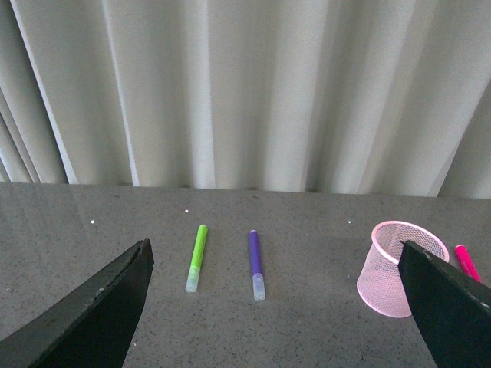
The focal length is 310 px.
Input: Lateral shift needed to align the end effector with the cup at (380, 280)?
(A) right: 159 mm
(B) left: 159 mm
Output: (A) right: 159 mm
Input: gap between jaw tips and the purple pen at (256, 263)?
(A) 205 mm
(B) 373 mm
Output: (B) 373 mm
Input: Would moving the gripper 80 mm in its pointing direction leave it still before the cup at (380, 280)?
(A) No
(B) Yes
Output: (B) Yes
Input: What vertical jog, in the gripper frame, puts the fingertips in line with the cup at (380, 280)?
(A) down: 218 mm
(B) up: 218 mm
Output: (A) down: 218 mm
